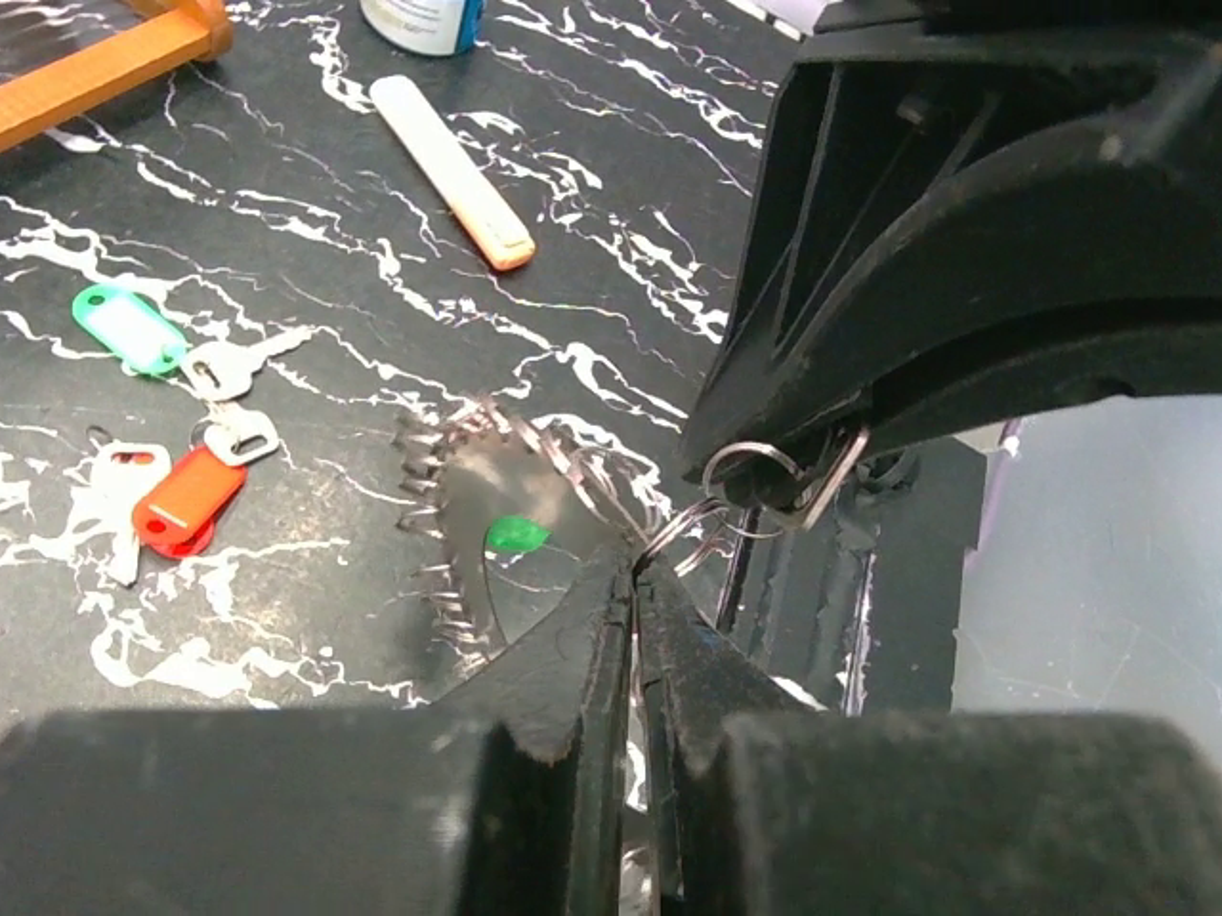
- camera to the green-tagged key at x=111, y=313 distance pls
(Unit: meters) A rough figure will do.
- approximately 0.32m
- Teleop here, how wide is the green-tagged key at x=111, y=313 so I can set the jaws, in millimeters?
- approximately 24mm
